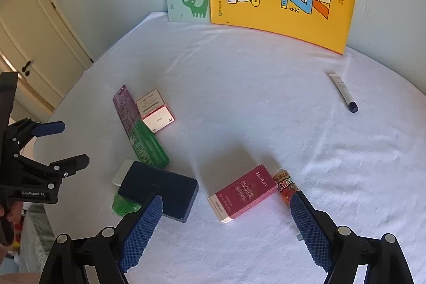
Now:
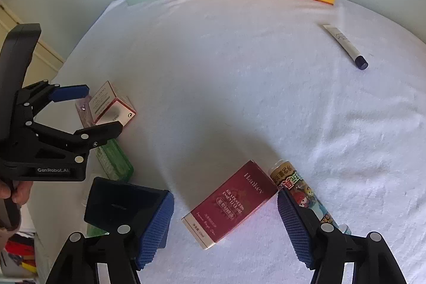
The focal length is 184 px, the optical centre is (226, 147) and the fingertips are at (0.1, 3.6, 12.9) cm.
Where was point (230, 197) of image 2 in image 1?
[245, 186]
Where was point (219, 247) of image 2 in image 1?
[228, 226]
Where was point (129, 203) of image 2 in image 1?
[163, 184]
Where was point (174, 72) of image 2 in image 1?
[210, 94]
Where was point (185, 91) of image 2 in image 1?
[217, 111]
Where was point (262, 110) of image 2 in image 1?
[273, 134]
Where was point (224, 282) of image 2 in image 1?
[226, 257]
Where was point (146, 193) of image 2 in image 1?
[181, 177]
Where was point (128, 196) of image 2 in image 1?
[163, 179]
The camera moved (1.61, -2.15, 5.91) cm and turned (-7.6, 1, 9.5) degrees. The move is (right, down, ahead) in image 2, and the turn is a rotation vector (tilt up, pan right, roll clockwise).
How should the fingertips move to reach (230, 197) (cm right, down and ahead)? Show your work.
In image 1: (245, 186)
Lens distortion: small
With the camera's turn undone = (245, 186) rotated by (7.6, -1, -9.5) degrees = (246, 158)
Parallax in y = 158 - 197 = -39 px
Pixels from centre = 158 - 147 = 11 px
Depth = (focal length * move down - pixels from centre * move ahead) / parallax = (184 * (-2.15) - 11 * 5.91) / (-39) = (-395.6 - 65.01) / (-39) = -460.61 / (-39) = 11.8 cm
Right of the camera = (x - centre x) * depth / focal length = (230 - 226) * 11.8 / 184 = 0.3 cm
Down from the camera = (y - centre y) * depth / focal length = (197 - 147) * 11.8 / 184 = 3.2 cm
Offset = (right, down, depth) - fingertips = (0.3, 3.2, 11.8) - (0.1, 3.6, 12.9) = (0.2, -0.4, -1.1) cm
Between the fingers? yes
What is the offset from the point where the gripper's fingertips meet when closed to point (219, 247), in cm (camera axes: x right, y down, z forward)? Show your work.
In image 1: (228, 226)
Lens distortion: too large to triangulate
Depth: about 13.2 cm
Right of the camera: about -0.6 cm
Down from the camera: about 8.0 cm
Offset = (right, down, depth) - fingertips = (-0.6, 8.0, 13.2) - (0.1, 3.6, 12.9) = (-0.7, 4.4, 0.3) cm
Between the fingers? no
